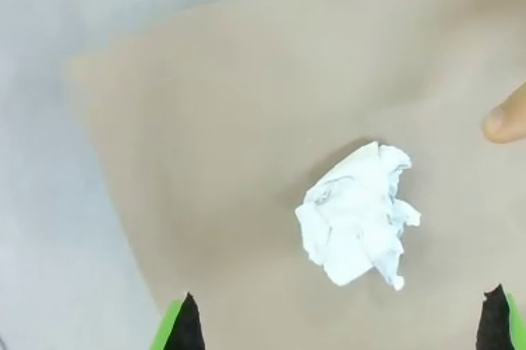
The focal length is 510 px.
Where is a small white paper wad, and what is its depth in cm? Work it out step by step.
Position in the image: (360, 215)
Edges: (339, 285), (377, 141)
Size in the image = √((377 − 339)² + (285 − 141)²) = 149 px
Physical size ≈ 6.7 cm
Distance = focal length × physical size / size in the image = 510 × 6.7 / 149 = 22.9 cm
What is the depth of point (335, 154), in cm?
24.4
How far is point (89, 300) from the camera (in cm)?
118.8
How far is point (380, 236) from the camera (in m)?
0.207
